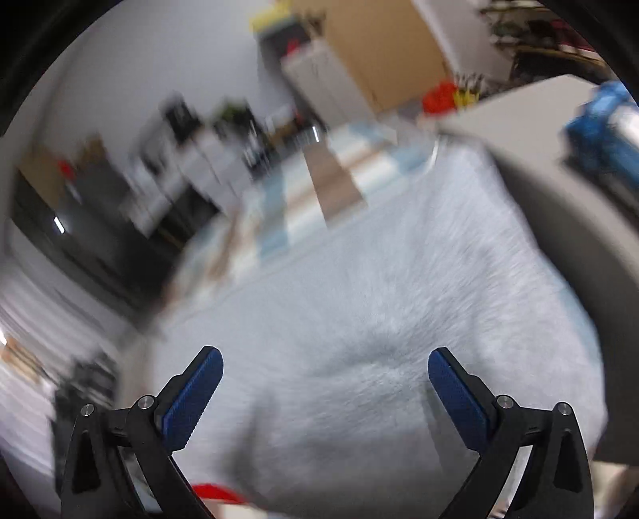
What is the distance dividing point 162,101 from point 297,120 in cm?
111.7

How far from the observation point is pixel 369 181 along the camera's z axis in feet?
1.21

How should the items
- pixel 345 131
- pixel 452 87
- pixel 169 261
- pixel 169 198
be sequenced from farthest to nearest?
pixel 169 261
pixel 169 198
pixel 452 87
pixel 345 131

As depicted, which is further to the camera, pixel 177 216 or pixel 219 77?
pixel 177 216

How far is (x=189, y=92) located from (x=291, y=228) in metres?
1.74

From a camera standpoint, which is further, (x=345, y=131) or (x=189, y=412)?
(x=345, y=131)

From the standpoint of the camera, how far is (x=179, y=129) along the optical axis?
3.692 feet

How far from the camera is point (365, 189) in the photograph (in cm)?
35.9

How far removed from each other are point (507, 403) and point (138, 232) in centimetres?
214.3

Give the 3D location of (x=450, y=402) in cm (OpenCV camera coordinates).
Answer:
(5.4, 5.5, 8.7)

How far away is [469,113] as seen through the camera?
23.7 centimetres

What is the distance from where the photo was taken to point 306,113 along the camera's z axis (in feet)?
4.77

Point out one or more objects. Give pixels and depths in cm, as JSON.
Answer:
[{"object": "checked cloth", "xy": [316, 192], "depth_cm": 44.3}]

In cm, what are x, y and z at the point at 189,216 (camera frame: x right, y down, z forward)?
(-109.0, -47.4, 171.6)

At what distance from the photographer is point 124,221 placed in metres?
1.40

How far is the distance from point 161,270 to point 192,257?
1565 millimetres

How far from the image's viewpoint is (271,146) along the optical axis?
1.14 metres

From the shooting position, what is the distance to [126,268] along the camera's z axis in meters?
1.72
